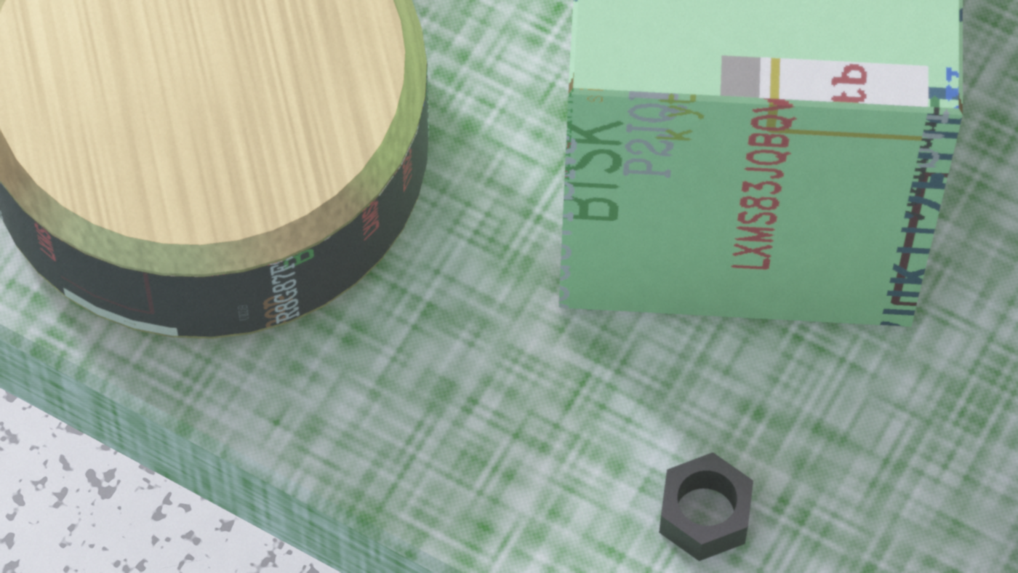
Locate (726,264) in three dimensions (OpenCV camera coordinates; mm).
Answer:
(40, -4, 678)

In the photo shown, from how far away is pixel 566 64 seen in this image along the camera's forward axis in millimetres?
723

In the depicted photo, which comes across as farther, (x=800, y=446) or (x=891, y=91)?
(x=800, y=446)

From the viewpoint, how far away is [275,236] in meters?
0.667

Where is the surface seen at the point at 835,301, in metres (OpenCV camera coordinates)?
(0.061, 0.003, 0.689)

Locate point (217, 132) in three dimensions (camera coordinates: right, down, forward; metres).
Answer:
(-0.054, -0.028, 0.676)

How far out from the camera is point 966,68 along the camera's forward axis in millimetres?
723

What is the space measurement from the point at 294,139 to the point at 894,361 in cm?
12.1

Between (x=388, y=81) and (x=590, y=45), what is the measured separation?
0.064 meters

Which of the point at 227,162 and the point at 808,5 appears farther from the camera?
the point at 227,162

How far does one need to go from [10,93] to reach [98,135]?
0.062ft

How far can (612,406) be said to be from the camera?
0.690 meters

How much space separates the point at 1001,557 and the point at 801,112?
0.103m

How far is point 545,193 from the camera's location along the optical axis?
0.710 meters

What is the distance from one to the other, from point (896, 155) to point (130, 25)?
5.83 inches

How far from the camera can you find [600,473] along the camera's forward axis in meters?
0.684

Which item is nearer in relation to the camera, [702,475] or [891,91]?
[891,91]

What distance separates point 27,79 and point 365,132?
6.3 cm

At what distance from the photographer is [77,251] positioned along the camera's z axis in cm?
67.1

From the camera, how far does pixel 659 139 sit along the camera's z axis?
25.09 inches

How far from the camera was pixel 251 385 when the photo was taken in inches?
27.23
